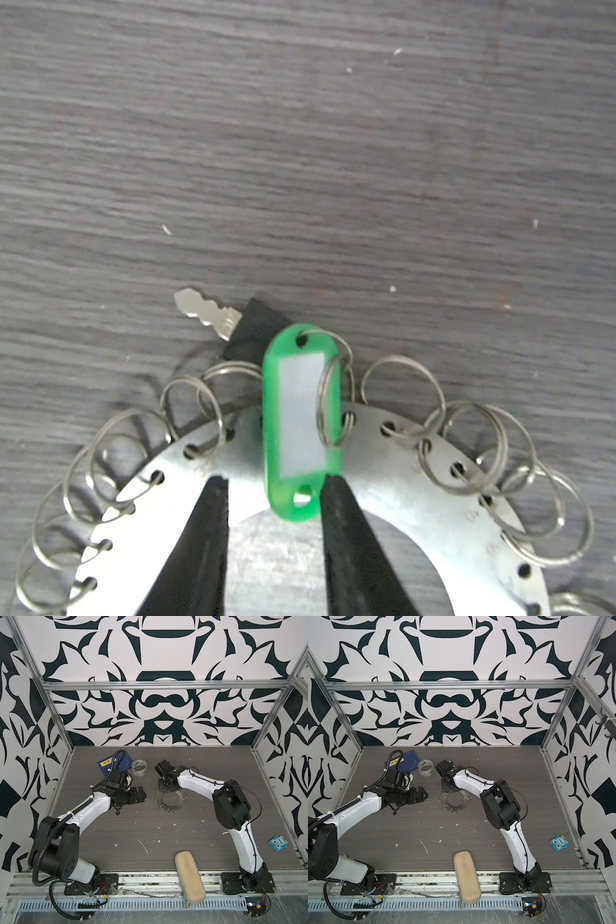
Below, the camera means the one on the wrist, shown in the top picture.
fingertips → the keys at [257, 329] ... 4.0 centimeters
